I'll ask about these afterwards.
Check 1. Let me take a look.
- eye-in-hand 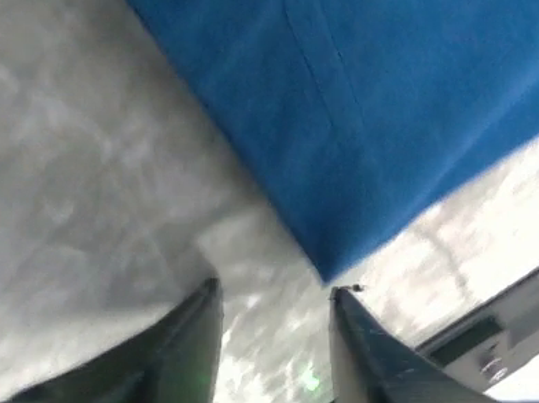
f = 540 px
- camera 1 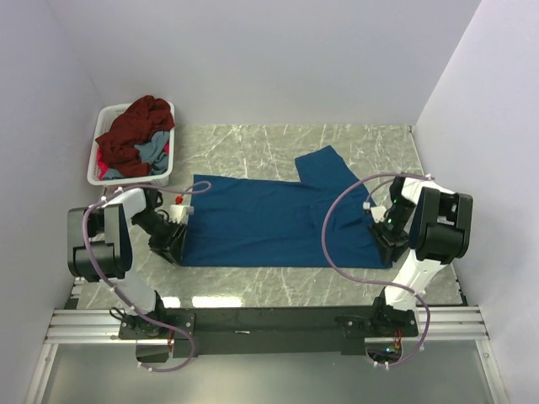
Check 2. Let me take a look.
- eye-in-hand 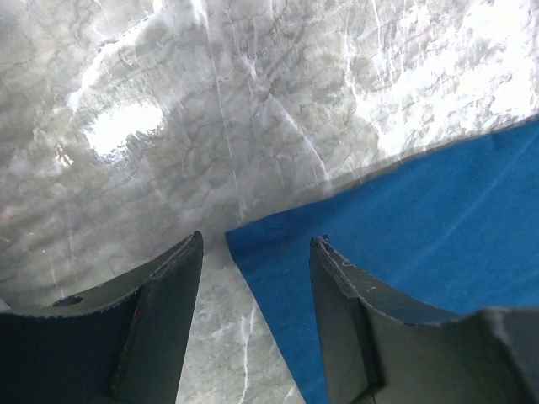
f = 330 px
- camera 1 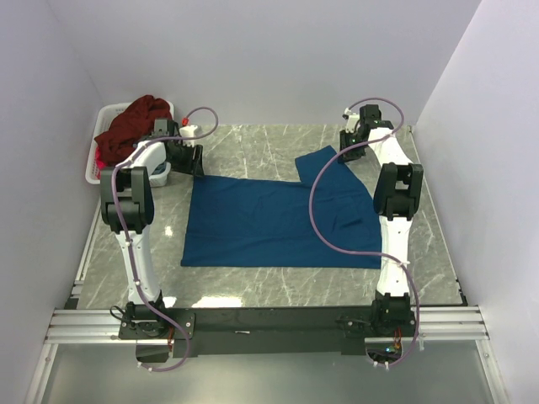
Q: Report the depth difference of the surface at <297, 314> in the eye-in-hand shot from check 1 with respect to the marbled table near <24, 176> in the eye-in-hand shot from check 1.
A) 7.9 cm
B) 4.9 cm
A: A)
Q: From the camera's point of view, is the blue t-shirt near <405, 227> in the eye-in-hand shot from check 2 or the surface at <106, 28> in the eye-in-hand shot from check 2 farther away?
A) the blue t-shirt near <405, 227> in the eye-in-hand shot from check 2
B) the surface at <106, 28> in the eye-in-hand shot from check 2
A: A)
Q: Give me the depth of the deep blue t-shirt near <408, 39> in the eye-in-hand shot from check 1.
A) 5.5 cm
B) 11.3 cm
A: B)
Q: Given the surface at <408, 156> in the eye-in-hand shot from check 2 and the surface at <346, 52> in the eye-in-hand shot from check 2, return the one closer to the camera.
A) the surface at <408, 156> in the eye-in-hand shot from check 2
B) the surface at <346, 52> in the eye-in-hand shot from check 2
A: B)
